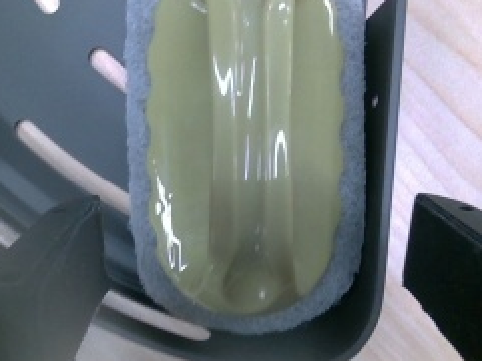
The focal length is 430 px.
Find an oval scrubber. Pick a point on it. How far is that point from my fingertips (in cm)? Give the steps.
Where the fingertips would meet: pixel (250, 220), depth: about 11.2 cm
Oval scrubber: pixel (243, 40), depth: about 12.2 cm
Ahead = object depth - fingertip depth = 12.2 - 11.2 = 1.0 cm
Right of the fingertips: about -0.1 cm
Down from the fingertips: about -5.0 cm
Distance = sqrt(ahead^2 + right^2 + down^2) = sqrt(1.0^2 + (-0.1)^2 + (-5.0)^2) = 5.1 cm
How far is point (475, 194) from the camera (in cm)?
16.9
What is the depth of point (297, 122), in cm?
12.9
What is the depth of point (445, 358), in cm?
17.6
